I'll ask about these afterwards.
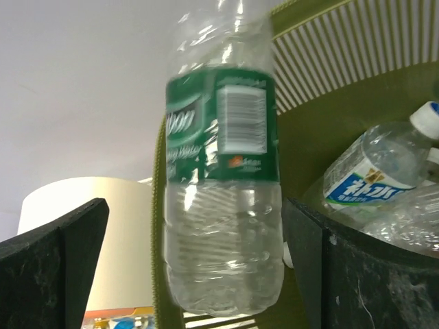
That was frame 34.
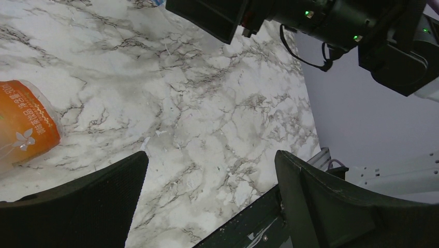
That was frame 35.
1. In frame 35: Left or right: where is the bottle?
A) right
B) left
B
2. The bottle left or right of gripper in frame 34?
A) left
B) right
B
